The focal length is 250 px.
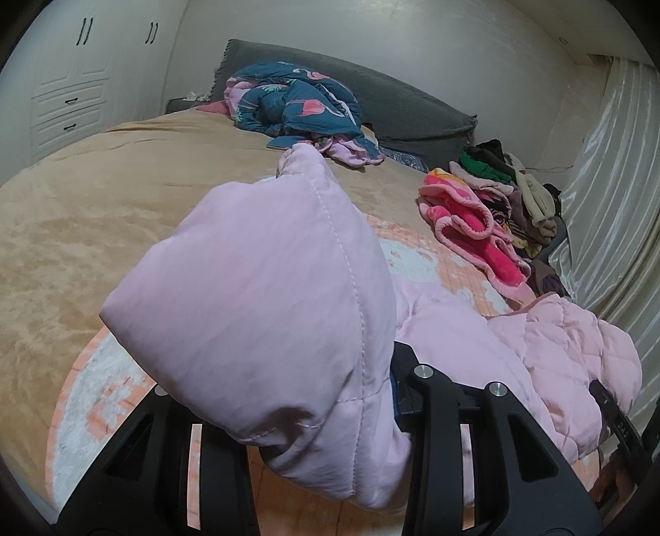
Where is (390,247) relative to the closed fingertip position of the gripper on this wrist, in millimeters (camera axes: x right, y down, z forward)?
(145, -72, 460)

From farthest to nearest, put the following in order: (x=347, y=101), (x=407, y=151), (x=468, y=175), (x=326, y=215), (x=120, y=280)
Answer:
(x=407, y=151) > (x=468, y=175) > (x=347, y=101) > (x=120, y=280) > (x=326, y=215)

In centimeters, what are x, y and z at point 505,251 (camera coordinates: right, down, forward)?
(61.5, -3.9, 73.6)

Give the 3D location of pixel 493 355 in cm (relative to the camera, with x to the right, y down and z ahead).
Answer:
(10.6, 6.0, 13.0)

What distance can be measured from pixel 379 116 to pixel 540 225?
144.5 centimetres

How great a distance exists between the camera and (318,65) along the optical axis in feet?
5.044

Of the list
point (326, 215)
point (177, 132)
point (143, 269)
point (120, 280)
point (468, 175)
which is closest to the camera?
point (143, 269)

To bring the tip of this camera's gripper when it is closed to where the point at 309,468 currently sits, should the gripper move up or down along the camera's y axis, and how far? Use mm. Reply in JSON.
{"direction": "down", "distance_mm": 21}

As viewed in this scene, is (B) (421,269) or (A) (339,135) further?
(A) (339,135)

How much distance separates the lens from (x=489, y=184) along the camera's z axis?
1.423 m

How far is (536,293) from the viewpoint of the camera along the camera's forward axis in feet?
4.025

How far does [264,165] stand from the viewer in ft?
2.514

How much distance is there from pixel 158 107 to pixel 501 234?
3049 mm

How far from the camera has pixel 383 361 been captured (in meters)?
0.067

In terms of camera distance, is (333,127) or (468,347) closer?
(468,347)

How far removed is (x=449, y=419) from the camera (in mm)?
53

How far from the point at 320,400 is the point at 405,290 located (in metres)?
0.119

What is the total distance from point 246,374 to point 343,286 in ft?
0.107

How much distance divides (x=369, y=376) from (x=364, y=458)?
0.025m

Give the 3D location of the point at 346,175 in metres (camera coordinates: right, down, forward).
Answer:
(0.067, -0.342, 0.947)

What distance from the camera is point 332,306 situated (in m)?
0.062

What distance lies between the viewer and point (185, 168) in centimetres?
59.4

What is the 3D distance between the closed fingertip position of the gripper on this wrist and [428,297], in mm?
73

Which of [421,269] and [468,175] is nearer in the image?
[421,269]

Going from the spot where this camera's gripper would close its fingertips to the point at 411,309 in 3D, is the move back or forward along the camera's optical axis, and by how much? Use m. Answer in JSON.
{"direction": "forward", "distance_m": 0.020}

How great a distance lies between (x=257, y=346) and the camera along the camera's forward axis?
5.1cm

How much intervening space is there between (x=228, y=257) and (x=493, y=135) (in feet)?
8.381
